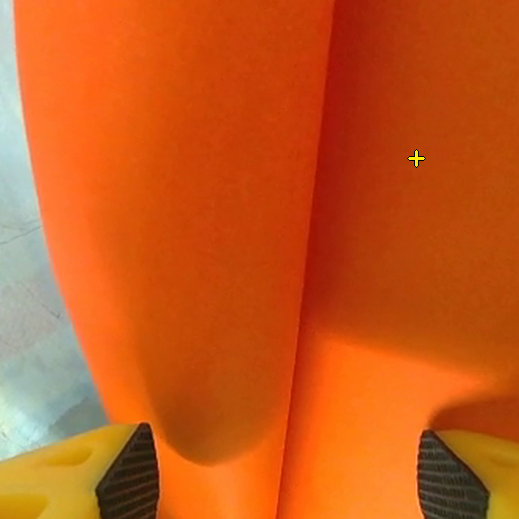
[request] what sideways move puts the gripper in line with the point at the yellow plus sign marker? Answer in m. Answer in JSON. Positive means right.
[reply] {"right_m": 0.014}
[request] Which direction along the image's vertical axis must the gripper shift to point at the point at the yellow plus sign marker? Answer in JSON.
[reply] {"estimate": "up"}
